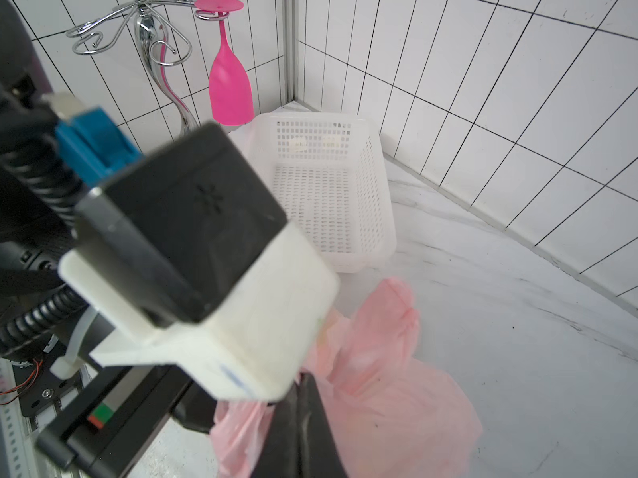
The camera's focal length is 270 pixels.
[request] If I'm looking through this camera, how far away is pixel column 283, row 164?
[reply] 64.7 cm
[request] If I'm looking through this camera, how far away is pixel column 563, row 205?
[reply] 49.0 cm
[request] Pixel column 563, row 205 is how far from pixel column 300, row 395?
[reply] 59.3 cm
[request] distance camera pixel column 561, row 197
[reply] 48.7 cm
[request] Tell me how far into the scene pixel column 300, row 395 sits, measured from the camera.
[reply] 8.1 cm
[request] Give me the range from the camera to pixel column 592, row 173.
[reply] 44.4 cm
